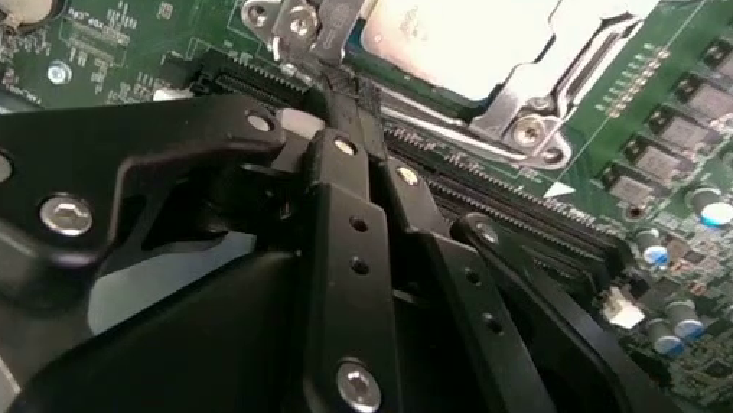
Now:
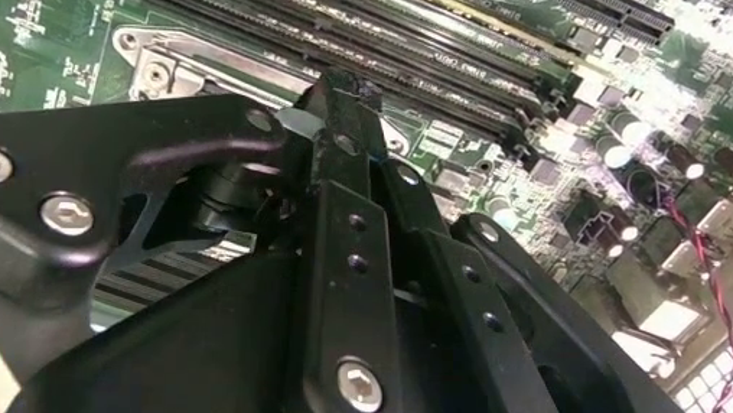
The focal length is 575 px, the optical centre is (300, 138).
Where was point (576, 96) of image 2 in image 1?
out of view
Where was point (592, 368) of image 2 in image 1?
on the gripper
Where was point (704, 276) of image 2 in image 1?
out of view
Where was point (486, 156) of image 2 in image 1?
out of view
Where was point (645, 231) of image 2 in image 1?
out of view
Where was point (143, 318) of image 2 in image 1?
on the gripper
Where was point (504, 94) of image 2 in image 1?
out of view
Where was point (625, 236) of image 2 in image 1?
out of view
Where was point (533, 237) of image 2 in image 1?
out of view
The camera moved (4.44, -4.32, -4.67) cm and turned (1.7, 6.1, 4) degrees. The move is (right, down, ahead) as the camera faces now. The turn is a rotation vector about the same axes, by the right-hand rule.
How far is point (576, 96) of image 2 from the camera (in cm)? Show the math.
Match in image 1: out of view, so can't triangulate
Estimated depth ≈ 16.9 cm
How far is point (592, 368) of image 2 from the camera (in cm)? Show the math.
Match in image 1: it moves with the camera, so can't triangulate
Estimated depth ≈ 9.2 cm
